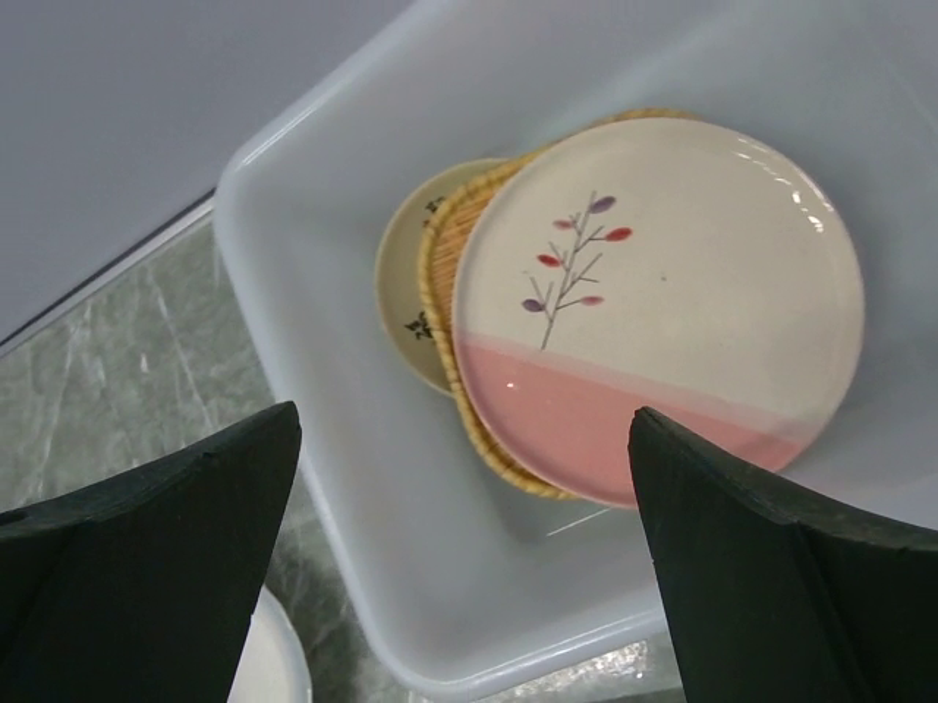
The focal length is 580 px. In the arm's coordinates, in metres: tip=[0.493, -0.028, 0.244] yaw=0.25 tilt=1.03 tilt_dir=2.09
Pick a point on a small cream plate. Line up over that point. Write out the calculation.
Small cream plate: at (402, 273)
Spot straight below the gripper: (604, 412)
Error right in the picture: about -0.124 m
Error up in the picture: about 0.085 m
Picture right, in the arm's axes = (cos(yaw), sin(yaw)) = (cos(0.25), sin(0.25)) = (0.969, 0.247)
Picture up, in the arm's axes = (-sin(yaw), cos(yaw)) = (-0.247, 0.969)
Move = error right * picture right + error up * picture up = -0.124 * (0.969, 0.247) + 0.085 * (-0.247, 0.969) = (-0.141, 0.052) m
Goal = tip + move = (0.493, -0.028) + (-0.141, 0.052) = (0.352, 0.024) m
Distance to move = sqrt((-0.141)^2 + 0.052^2) = 0.150 m
Lined up before the move (within 0.02 m)? 0.150 >= 0.02, so no
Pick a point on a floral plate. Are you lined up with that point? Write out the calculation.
Floral plate: at (661, 279)
Spot straight below the gripper: (604, 412)
Error right in the picture: about 0.031 m
Error up in the picture: about 0.070 m
Picture right, in the arm's axes = (cos(yaw), sin(yaw)) = (cos(0.25), sin(0.25)) = (0.969, 0.247)
Picture up, in the arm's axes = (-sin(yaw), cos(yaw)) = (-0.247, 0.969)
Move = error right * picture right + error up * picture up = 0.031 * (0.969, 0.247) + 0.070 * (-0.247, 0.969) = (0.013, 0.075) m
Goal = tip + move = (0.493, -0.028) + (0.013, 0.075) = (0.506, 0.047) m
Distance to move = sqrt(0.013^2 + 0.075^2) = 0.076 m
Lined up (within 0.02 m)? 0.076 >= 0.02, so no
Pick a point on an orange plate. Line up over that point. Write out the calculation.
Orange plate: at (444, 286)
Spot straight below the gripper: (604, 412)
Error right in the picture: about -0.093 m
Error up in the picture: about 0.074 m
Picture right, in the arm's axes = (cos(yaw), sin(yaw)) = (cos(0.25), sin(0.25)) = (0.969, 0.247)
Picture up, in the arm's axes = (-sin(yaw), cos(yaw)) = (-0.247, 0.969)
Move = error right * picture right + error up * picture up = -0.093 * (0.969, 0.247) + 0.074 * (-0.247, 0.969) = (-0.108, 0.049) m
Goal = tip + move = (0.493, -0.028) + (-0.108, 0.049) = (0.385, 0.021) m
Distance to move = sqrt((-0.108)^2 + 0.049^2) = 0.119 m
Lined up before the move (within 0.02 m)? 0.119 >= 0.02, so no
